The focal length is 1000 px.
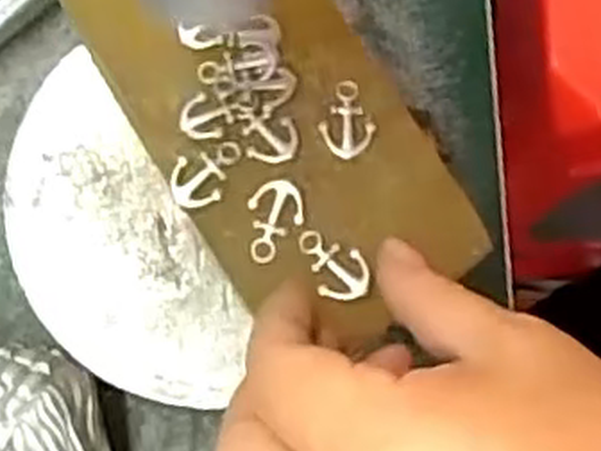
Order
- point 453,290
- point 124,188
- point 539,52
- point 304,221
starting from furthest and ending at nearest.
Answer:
point 539,52, point 124,188, point 304,221, point 453,290

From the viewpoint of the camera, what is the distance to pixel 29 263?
1.046 feet

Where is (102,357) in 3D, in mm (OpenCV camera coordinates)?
(-61, 40, 312)

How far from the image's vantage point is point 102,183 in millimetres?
324

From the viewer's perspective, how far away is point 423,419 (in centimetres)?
21.3

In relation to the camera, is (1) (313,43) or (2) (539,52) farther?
(2) (539,52)

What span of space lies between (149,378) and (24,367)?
0.038 metres

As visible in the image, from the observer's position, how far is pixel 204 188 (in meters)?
0.290

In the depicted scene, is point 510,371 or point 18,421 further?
point 18,421

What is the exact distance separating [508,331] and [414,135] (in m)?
0.080

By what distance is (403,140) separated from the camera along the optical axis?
29.9 centimetres

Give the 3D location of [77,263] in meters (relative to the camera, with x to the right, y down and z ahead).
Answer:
(-0.071, 0.012, 0.318)

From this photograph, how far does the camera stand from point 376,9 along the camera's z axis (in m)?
0.373

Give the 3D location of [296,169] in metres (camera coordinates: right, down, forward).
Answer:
(-0.001, -0.017, 0.294)

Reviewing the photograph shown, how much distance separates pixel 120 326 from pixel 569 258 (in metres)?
0.691

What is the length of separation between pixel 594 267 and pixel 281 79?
685 millimetres

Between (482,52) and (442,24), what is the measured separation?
0.018 m

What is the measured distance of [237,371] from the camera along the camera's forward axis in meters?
0.311

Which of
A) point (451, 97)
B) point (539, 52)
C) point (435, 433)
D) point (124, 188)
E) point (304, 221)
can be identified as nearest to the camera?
point (435, 433)

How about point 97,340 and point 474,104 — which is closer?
point 97,340

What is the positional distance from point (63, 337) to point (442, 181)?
0.416ft

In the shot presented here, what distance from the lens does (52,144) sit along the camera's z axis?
1.072 feet

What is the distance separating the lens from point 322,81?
30.1 centimetres
